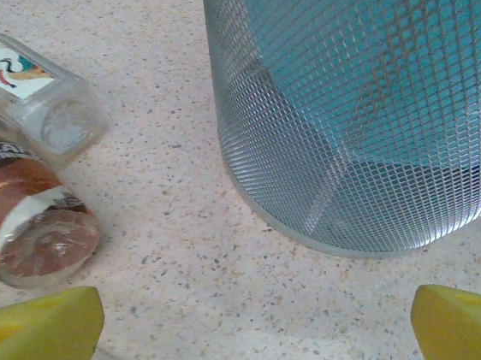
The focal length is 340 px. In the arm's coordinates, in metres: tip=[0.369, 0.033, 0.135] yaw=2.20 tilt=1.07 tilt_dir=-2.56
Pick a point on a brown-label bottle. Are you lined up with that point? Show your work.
Brown-label bottle: at (32, 218)
Going straight down, the gripper lands at: (240, 357)
Error right in the picture ~ -0.107 m
Error up in the picture ~ 0.054 m
Picture right, in the arm's axes = (cos(yaw), sin(yaw)) = (cos(2.20), sin(2.20)) = (-0.589, 0.808)
Picture up, in the arm's axes = (-sin(yaw), cos(yaw)) = (-0.808, -0.589)
Move = error right * picture right + error up * picture up = -0.107 * (-0.589, 0.808) + 0.054 * (-0.808, -0.589) = (0.019, -0.118) m
Goal = tip + move = (0.369, 0.033) + (0.019, -0.118) = (0.388, -0.085) m
Length of the move = sqrt(0.019**2 + (-0.118)**2) = 0.120 m
Lined up (within 0.02 m)? 0.120 >= 0.02, so no
